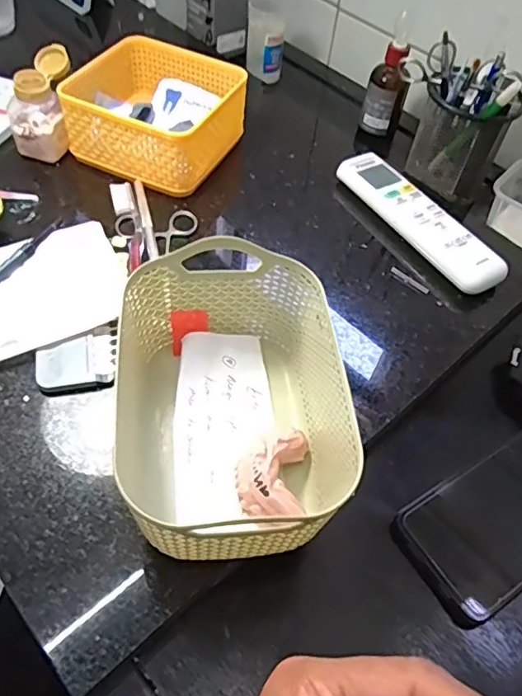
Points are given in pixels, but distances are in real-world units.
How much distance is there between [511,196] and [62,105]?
418mm

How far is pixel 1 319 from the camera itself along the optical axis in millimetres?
420

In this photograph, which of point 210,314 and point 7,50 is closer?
point 210,314

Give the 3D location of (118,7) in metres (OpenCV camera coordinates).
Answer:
(-0.187, -0.448, 0.719)

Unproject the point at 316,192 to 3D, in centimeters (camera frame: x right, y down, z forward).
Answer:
(5.2, -14.7, 51.6)

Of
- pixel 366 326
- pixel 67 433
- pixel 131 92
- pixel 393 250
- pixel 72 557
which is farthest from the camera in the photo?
pixel 131 92

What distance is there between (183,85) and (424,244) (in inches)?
11.08

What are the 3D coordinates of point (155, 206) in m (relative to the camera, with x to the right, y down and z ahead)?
(-0.092, -0.124, 0.478)

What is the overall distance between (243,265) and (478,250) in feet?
0.722

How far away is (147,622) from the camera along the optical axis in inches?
11.21

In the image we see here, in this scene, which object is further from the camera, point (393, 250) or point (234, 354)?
point (393, 250)

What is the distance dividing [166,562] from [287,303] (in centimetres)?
17.5

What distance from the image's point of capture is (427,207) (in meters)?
0.480

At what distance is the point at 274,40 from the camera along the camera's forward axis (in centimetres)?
62.5

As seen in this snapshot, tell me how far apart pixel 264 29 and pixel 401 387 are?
0.462 m

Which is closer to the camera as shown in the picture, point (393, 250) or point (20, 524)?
point (20, 524)

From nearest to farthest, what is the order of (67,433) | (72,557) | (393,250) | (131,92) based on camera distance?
1. (72,557)
2. (67,433)
3. (393,250)
4. (131,92)

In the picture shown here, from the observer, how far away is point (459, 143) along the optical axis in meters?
0.516

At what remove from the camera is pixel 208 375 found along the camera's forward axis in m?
0.363

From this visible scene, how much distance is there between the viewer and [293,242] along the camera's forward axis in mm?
468

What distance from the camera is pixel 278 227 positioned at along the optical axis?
47.9 centimetres

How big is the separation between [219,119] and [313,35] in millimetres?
354

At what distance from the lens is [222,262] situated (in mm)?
341
